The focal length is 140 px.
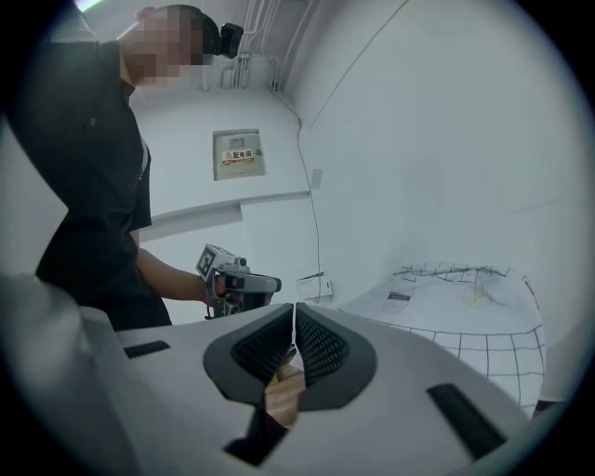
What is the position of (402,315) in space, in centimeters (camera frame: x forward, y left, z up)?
(34.8, -32.6, -25.1)

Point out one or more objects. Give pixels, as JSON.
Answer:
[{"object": "cloth", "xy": [455, 302]}]

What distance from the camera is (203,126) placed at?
1029 millimetres

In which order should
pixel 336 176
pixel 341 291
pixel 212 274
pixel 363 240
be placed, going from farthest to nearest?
1. pixel 341 291
2. pixel 336 176
3. pixel 363 240
4. pixel 212 274

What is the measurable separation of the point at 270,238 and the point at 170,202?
0.91 meters

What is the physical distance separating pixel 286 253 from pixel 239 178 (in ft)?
2.55

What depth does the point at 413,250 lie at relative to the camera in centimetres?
62.7

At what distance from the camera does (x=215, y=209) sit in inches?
45.79

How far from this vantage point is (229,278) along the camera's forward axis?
0.792 ft

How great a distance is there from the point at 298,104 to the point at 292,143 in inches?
21.85

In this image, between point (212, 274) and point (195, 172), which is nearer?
point (212, 274)

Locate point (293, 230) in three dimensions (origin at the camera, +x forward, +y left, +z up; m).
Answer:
(1.283, 0.046, 0.054)

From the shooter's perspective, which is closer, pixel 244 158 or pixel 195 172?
pixel 195 172

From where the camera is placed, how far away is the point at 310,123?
1193 mm

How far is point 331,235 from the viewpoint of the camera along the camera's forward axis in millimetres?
1259

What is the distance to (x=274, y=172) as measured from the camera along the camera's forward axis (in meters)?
1.23

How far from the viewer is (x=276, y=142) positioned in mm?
1271

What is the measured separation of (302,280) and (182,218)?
1237mm
